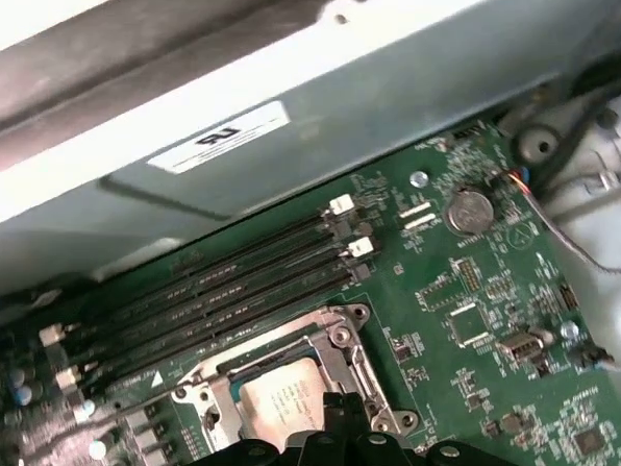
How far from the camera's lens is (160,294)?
7.75 inches

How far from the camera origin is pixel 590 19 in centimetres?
11.9

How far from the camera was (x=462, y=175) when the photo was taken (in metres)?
0.197

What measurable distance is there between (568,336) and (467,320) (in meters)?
0.048

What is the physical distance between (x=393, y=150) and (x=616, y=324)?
0.476 ft

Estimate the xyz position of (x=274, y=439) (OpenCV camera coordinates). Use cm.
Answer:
(-1.6, 9.4, 18.5)

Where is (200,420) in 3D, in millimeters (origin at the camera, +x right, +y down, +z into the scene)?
(-51, 88, 190)

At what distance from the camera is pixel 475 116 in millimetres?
195

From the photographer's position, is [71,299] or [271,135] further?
[71,299]

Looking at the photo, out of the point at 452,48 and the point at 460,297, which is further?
the point at 460,297

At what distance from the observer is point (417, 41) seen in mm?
83

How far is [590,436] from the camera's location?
19.0cm

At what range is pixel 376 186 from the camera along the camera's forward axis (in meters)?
0.198

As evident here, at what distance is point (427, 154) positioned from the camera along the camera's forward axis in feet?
0.651

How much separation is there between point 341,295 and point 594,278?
13.1cm

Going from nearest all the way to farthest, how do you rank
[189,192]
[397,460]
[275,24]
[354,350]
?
[275,24]
[397,460]
[189,192]
[354,350]

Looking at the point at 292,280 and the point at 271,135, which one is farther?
the point at 292,280

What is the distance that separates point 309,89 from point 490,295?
0.496 ft

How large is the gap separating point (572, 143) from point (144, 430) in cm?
25.2

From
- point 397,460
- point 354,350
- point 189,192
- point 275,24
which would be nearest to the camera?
point 275,24

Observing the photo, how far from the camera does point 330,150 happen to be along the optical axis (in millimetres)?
150

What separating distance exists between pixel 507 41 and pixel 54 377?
233 mm

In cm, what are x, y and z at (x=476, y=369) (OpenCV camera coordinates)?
(7.9, 6.5, 19.3)
